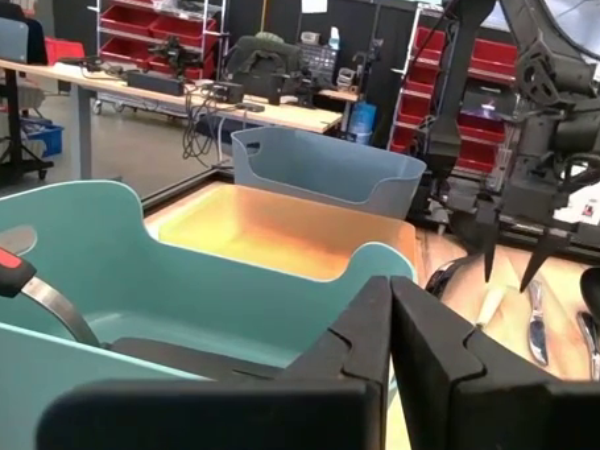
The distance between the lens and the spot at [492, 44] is 339.5 centimeters.
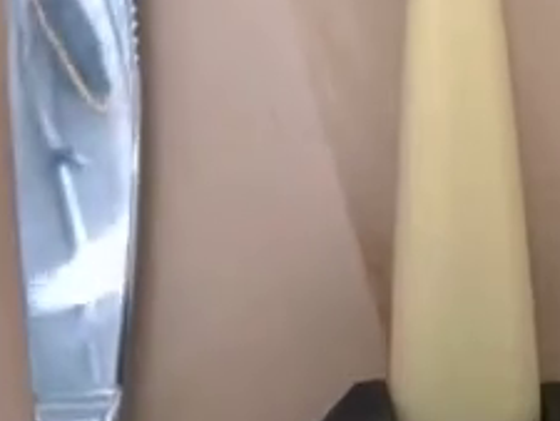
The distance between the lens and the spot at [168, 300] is 11.3 centimeters.
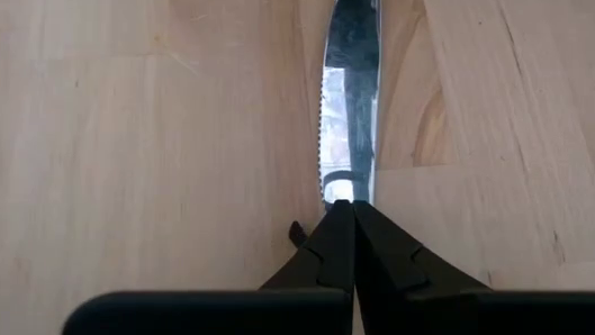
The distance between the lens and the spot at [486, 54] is 13.8 centimeters.
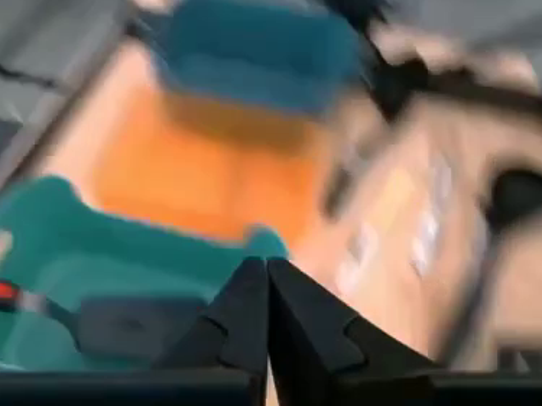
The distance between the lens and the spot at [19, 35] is 213.9 centimeters.
